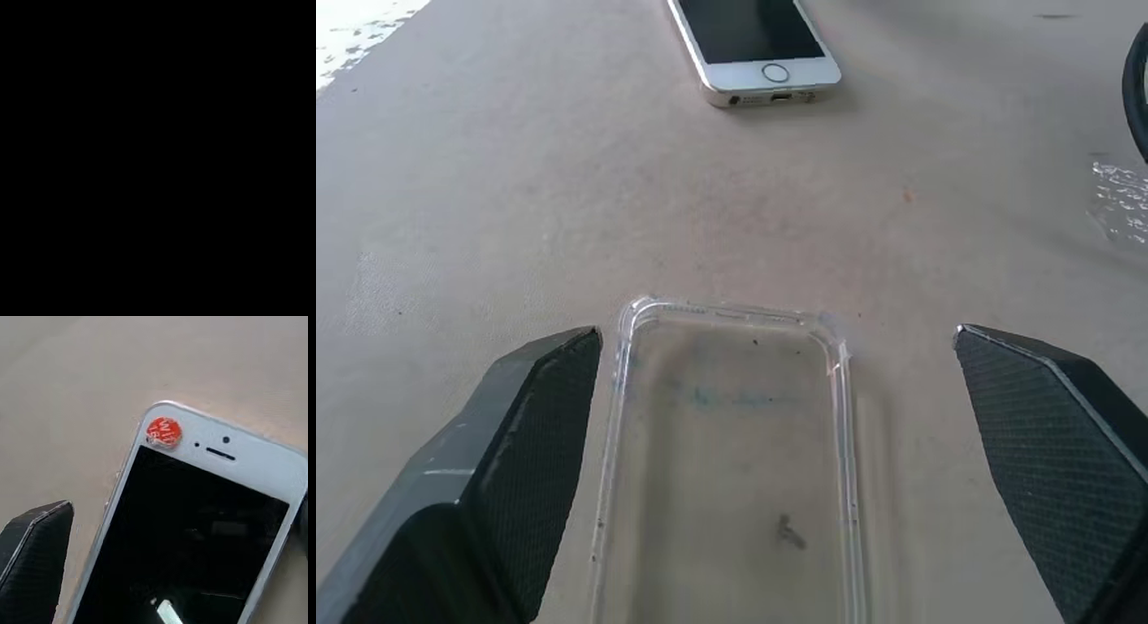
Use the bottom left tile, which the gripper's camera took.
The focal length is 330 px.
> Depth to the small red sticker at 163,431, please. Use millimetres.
~110mm.
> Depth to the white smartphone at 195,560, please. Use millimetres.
~103mm.
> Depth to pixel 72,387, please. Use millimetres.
~133mm.
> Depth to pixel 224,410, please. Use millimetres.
~115mm.
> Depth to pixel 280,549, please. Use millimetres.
~97mm.
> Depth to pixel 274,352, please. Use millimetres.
~111mm.
